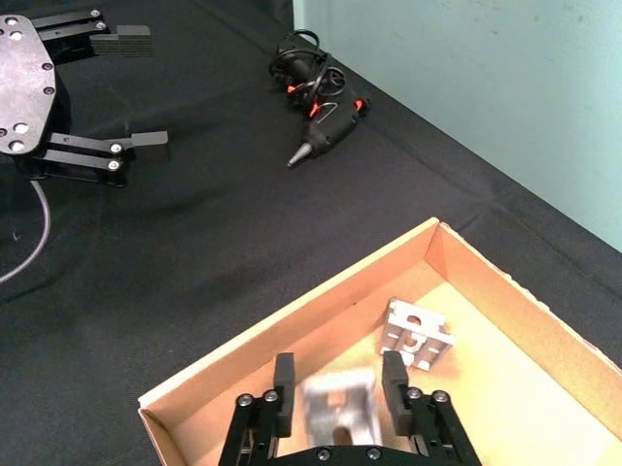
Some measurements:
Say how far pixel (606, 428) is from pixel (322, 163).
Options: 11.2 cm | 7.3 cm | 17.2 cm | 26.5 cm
26.5 cm

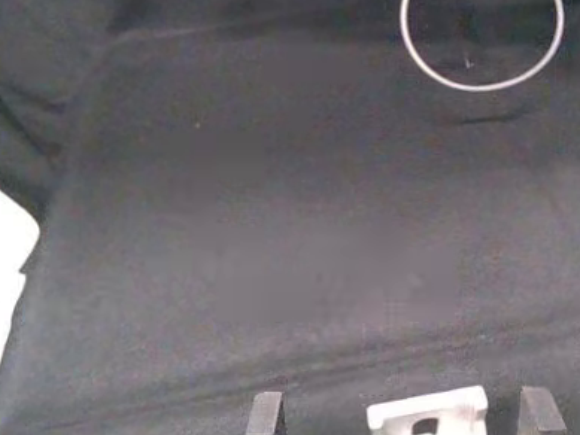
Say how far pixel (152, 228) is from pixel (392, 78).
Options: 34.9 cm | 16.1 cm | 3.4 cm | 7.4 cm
16.1 cm

